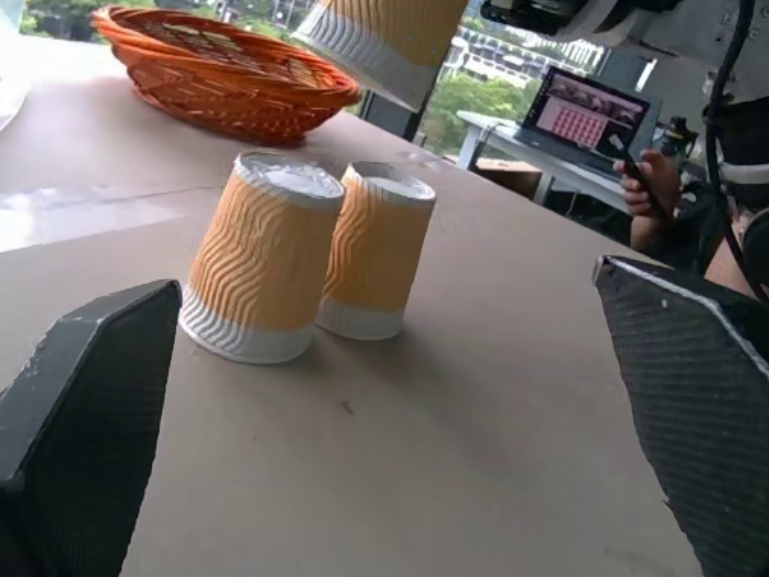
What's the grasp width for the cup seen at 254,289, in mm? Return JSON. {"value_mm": 59}
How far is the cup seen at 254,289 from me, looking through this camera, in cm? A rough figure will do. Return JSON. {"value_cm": 27}
